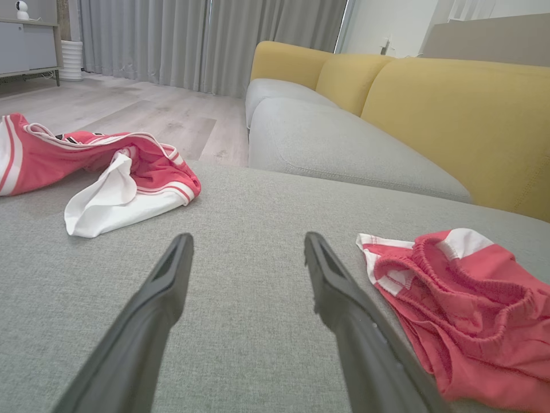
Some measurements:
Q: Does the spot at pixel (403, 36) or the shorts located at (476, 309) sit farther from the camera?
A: the spot at pixel (403, 36)
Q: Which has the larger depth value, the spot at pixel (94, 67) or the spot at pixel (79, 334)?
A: the spot at pixel (94, 67)
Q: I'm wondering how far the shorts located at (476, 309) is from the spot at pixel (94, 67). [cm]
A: 430.1 cm
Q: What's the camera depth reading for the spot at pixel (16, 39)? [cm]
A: 177.4 cm
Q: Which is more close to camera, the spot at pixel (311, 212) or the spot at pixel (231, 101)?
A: the spot at pixel (311, 212)
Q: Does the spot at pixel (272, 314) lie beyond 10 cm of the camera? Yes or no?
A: yes
